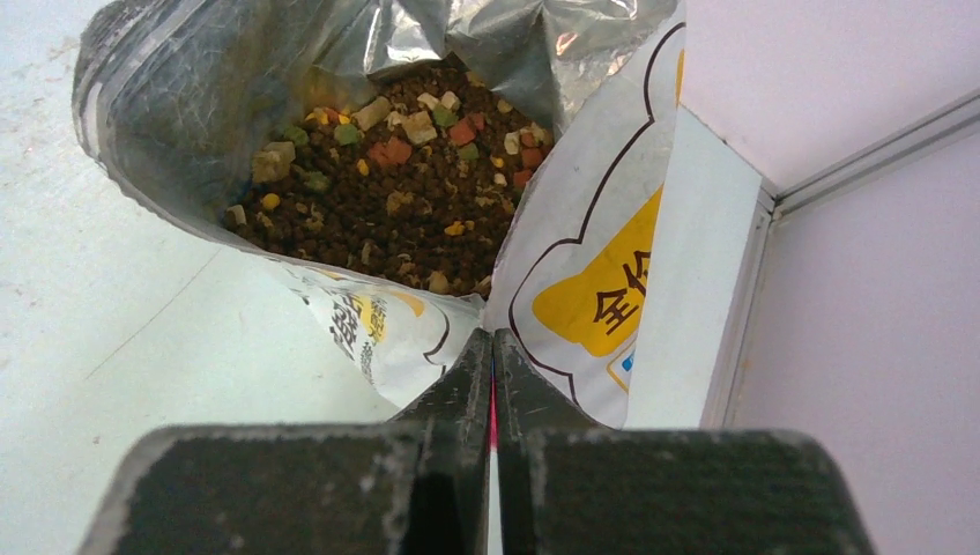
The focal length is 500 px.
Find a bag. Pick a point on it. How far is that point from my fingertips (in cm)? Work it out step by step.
Where the fingertips would meet: at (491, 338), depth ≈ 14.9 cm
Bag: at (202, 72), depth ≈ 18.2 cm
Forward = object depth - fingertip depth = 18.2 - 14.9 = 3.3 cm
Right of the fingertips ≈ -10.7 cm
Down from the fingertips ≈ -9.4 cm
Total distance = √(forward² + right² + down²) = √(3.3² + (-10.7)² + (-9.4)²) = 14.6 cm
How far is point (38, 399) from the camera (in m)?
0.280
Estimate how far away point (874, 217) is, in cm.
56.6
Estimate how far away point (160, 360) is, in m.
0.311
